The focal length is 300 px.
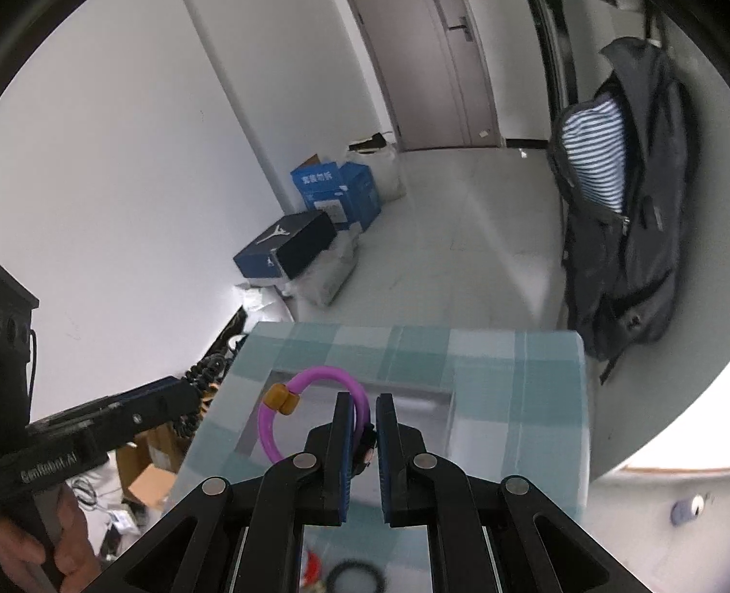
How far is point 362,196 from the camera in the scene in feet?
4.500

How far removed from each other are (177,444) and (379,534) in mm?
811

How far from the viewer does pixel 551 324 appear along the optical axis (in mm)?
754

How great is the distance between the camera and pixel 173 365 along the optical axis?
892mm

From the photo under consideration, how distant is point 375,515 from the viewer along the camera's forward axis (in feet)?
0.679

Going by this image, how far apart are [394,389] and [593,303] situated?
32.1 cm

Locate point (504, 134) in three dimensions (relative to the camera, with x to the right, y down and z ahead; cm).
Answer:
(103.2, -124.2, 183.3)

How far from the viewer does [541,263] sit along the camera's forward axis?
94.5cm

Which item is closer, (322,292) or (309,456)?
(309,456)

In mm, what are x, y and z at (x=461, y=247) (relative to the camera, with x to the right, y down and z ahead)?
(384, -202, 1139)

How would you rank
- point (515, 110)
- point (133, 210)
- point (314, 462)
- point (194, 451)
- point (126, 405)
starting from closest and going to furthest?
point (314, 462), point (126, 405), point (194, 451), point (133, 210), point (515, 110)

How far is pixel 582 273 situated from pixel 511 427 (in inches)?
9.91

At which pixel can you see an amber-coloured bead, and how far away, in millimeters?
(281, 399), 120 millimeters

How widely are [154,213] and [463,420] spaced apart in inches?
41.53

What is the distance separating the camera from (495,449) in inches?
8.57

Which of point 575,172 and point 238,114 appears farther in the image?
point 238,114

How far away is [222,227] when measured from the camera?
3.453 feet

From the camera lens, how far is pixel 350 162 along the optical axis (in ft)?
4.655
